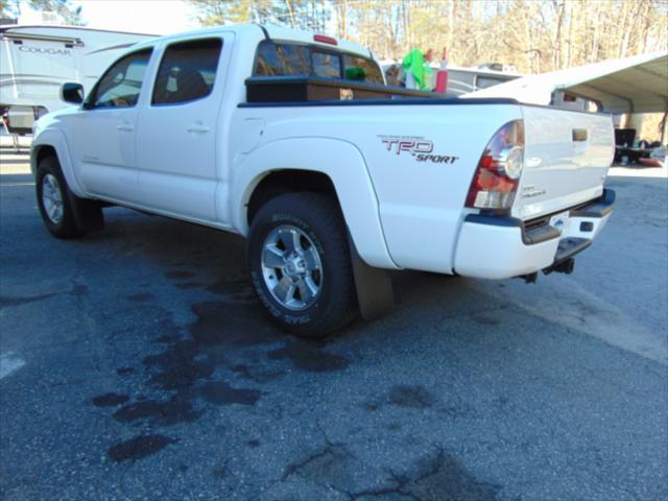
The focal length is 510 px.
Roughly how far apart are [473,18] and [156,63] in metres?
26.1

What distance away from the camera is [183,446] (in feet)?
7.41

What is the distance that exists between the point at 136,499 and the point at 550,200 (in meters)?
2.47

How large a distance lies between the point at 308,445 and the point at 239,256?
3.14 meters

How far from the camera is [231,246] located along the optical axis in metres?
5.55

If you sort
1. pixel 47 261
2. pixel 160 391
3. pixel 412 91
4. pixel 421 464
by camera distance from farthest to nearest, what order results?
pixel 47 261 > pixel 412 91 > pixel 160 391 > pixel 421 464

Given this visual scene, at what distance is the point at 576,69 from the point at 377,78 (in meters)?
10.3

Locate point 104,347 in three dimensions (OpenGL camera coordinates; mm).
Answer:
(-1426, -601, -3145)

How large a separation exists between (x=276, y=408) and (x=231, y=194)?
1.59 m

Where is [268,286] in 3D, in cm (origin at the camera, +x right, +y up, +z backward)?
(-44, -24, -339)

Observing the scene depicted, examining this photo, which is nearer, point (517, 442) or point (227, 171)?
point (517, 442)

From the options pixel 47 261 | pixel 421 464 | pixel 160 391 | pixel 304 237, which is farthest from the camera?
pixel 47 261

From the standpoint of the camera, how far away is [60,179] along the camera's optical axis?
5.32 meters

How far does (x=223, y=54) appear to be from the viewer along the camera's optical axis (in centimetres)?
358

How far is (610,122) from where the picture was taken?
3.44 m

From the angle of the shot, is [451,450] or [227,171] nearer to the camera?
[451,450]

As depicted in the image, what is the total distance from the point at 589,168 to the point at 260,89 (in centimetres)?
217

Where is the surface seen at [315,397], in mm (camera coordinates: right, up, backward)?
(-97, -776, -2672)

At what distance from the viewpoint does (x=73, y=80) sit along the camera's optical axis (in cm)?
1408

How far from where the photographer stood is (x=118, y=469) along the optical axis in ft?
6.91

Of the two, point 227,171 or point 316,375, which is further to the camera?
point 227,171

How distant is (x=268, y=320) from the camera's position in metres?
3.48

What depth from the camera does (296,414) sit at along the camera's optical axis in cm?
252
